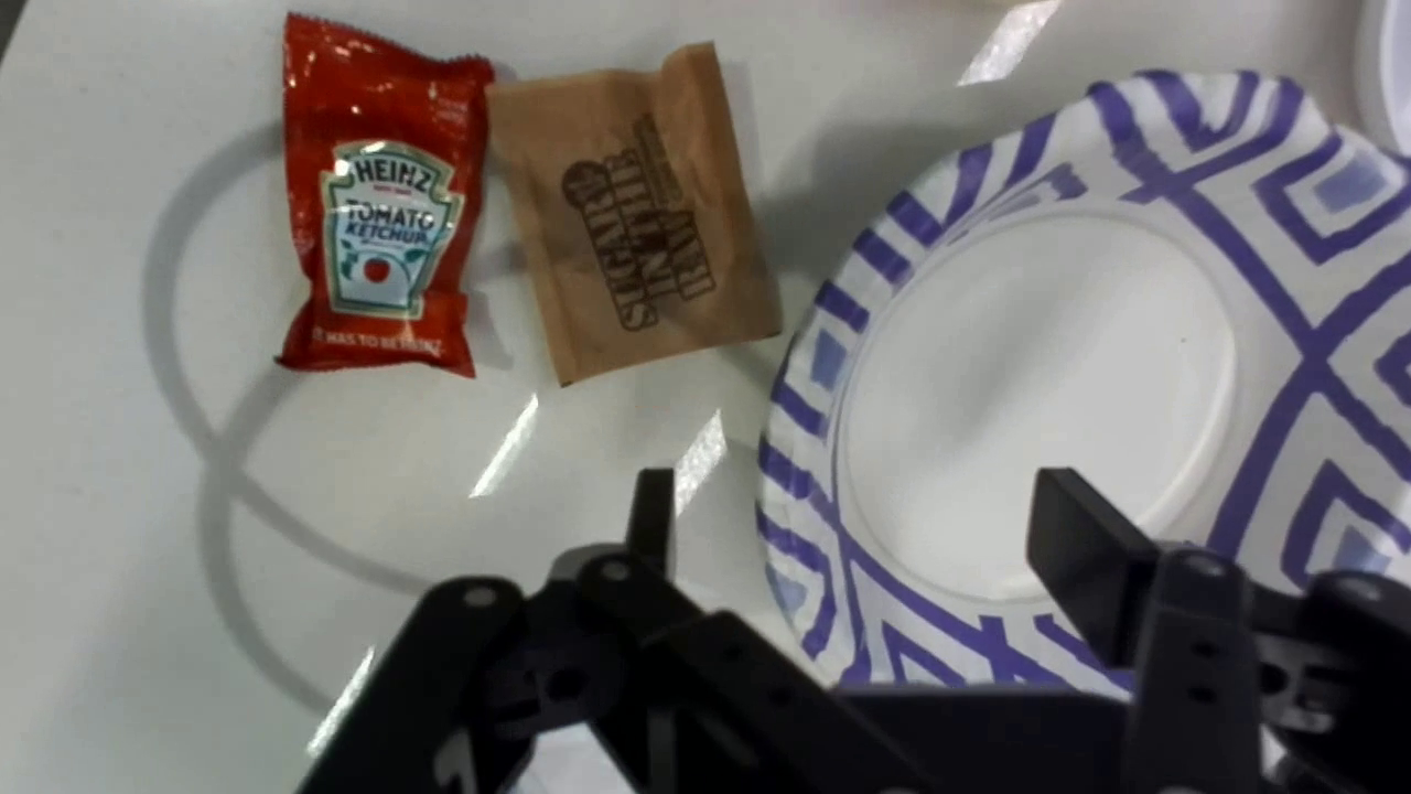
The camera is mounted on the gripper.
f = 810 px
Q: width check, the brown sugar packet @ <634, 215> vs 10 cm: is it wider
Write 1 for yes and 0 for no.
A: 0
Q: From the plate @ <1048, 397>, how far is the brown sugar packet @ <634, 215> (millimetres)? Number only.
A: 113
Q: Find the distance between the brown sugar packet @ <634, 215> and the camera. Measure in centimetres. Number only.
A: 16.3
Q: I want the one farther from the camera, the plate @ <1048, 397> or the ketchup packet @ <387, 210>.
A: plate
